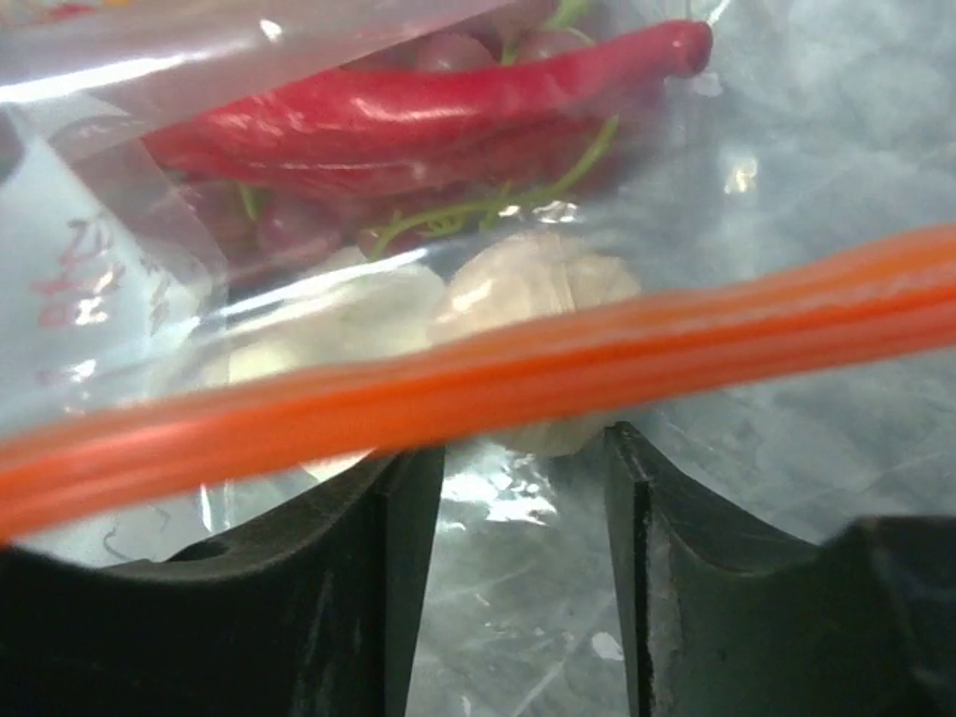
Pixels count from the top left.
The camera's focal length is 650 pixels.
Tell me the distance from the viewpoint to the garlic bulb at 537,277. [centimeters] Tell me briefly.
Close to 13.4 cm.
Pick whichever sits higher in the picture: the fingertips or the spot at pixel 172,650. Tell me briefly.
The fingertips are higher in the picture.
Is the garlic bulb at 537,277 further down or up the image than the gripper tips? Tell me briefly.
The garlic bulb at 537,277 is further up in the image.
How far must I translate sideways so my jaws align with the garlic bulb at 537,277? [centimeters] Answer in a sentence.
That's 0.4 cm to the right.
